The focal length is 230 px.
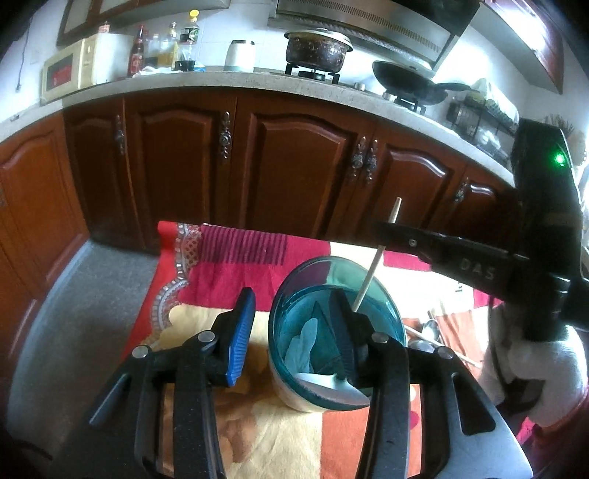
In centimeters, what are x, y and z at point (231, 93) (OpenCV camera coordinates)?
(-16.4, -40.8, 51.6)

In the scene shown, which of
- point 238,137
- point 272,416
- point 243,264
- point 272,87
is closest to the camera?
point 272,416

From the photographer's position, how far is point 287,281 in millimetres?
171

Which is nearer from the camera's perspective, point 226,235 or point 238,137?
point 226,235

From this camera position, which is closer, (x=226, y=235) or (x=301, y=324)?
(x=301, y=324)

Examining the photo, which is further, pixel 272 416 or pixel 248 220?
pixel 248 220

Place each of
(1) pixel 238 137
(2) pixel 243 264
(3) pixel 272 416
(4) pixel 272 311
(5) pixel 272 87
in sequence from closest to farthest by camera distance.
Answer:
(4) pixel 272 311 < (3) pixel 272 416 < (2) pixel 243 264 < (5) pixel 272 87 < (1) pixel 238 137

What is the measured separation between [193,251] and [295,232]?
0.521 metres

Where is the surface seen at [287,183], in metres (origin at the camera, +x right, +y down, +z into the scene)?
(-0.010, -0.183, 0.703)

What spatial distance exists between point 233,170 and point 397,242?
623 millimetres

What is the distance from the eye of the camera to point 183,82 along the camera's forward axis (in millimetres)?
469

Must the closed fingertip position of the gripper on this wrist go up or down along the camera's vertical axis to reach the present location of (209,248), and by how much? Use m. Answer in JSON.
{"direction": "up", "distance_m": 0.024}

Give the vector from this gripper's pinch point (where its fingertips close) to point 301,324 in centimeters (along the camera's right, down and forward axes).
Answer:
(1.0, 4.4, 7.4)

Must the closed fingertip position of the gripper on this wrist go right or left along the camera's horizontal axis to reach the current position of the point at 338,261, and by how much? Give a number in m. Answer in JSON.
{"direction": "right", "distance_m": 0.041}

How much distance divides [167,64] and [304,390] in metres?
1.042

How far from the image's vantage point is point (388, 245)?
0.159 metres

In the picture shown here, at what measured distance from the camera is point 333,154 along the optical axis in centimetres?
63.7

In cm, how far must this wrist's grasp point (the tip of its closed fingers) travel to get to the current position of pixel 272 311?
3.1

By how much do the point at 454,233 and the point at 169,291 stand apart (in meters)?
1.028

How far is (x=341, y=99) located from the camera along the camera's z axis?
0.512 m

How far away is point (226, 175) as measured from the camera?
0.683m

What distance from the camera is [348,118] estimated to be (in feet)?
1.842

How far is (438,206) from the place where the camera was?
0.725 meters

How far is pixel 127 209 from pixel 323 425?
965 mm

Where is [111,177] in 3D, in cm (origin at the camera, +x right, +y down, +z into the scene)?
(-70.1, -25.0, 65.5)

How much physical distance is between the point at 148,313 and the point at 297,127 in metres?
0.576

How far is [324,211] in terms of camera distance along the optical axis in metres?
0.767
